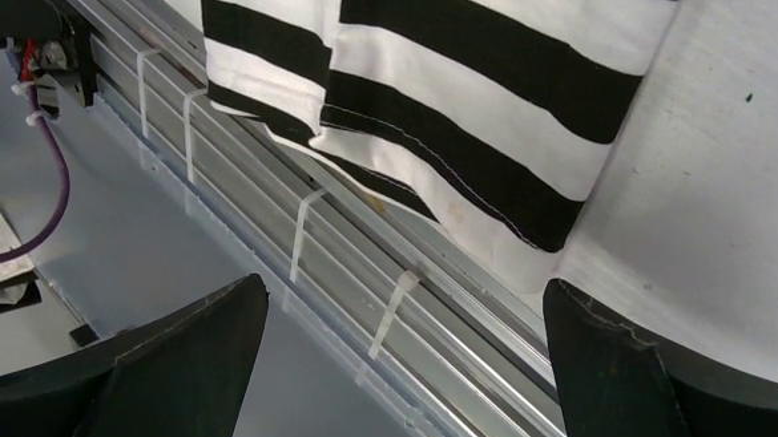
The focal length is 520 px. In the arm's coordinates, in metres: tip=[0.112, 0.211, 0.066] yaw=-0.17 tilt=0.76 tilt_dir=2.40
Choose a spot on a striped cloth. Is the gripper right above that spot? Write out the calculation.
Striped cloth: pixel (450, 51)
Where the gripper would land: (476, 239)
Gap right in the picture ≈ -0.021 m
Gap up in the picture ≈ 0.057 m
Picture right, in the arm's axes = (cos(yaw), sin(yaw)) = (cos(-0.17), sin(-0.17)) = (0.986, -0.169)
Picture up, in the arm's axes = (-sin(yaw), cos(yaw)) = (0.169, 0.986)
Move = gap right * picture right + gap up * picture up = -0.021 * (0.986, -0.169) + 0.057 * (0.169, 0.986) = (-0.011, 0.060) m
New position = tip + move = (0.112, 0.211) + (-0.011, 0.060) = (0.101, 0.271) m
Distance to move = sqrt((-0.011)^2 + 0.060^2) = 0.061 m
Lined up (within 0.02 m)? 0.061 >= 0.02, so no
